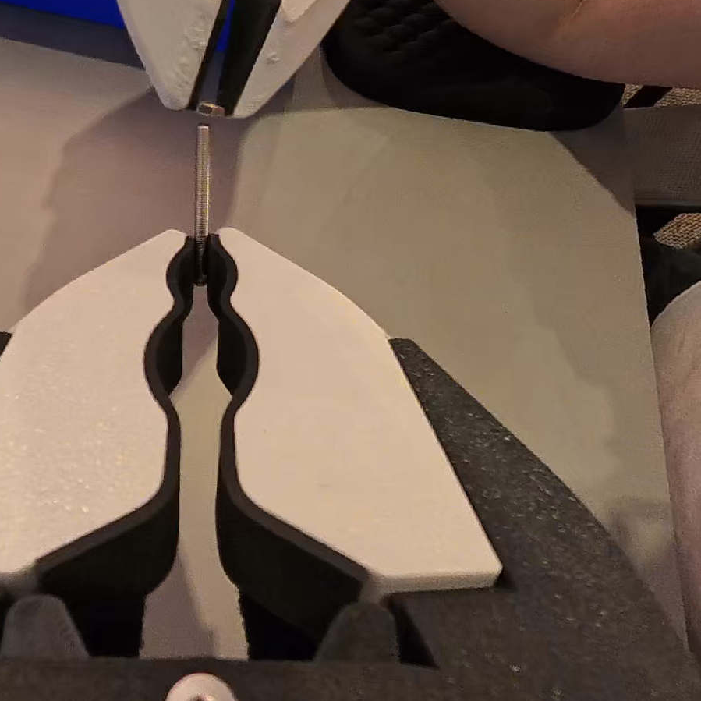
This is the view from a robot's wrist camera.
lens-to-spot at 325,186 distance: 36 centimeters
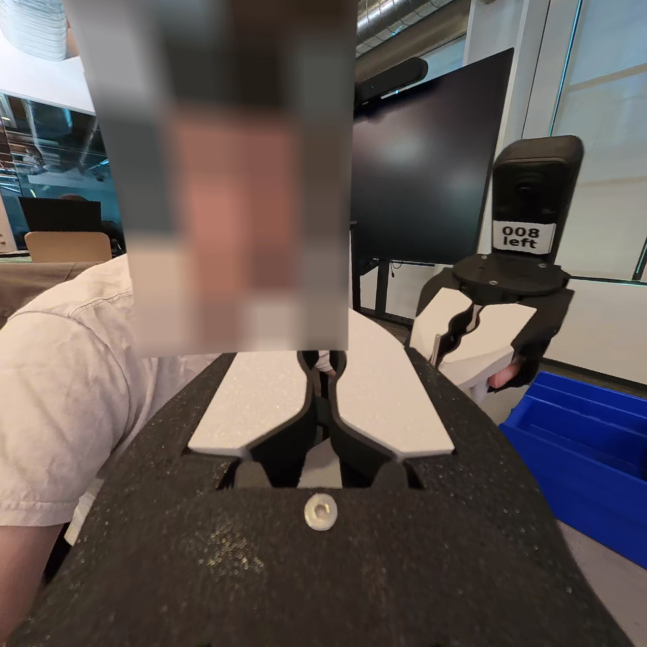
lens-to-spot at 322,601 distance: 4 centimeters
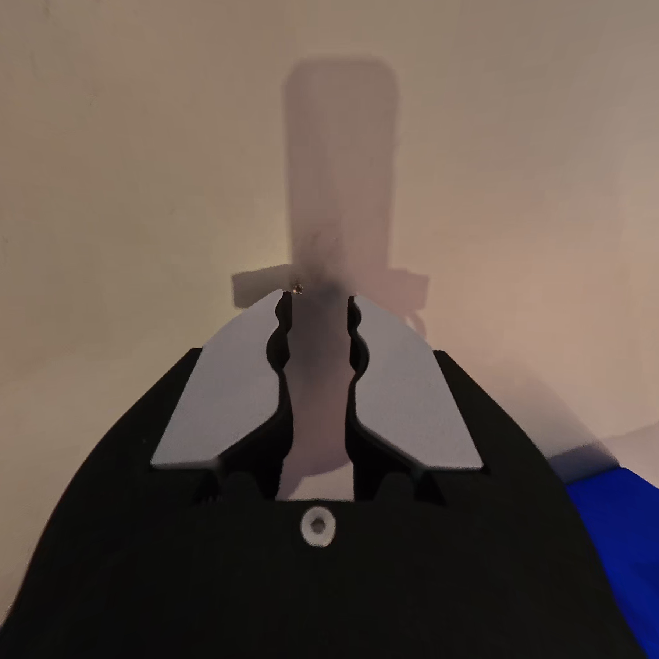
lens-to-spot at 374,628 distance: 4 centimeters
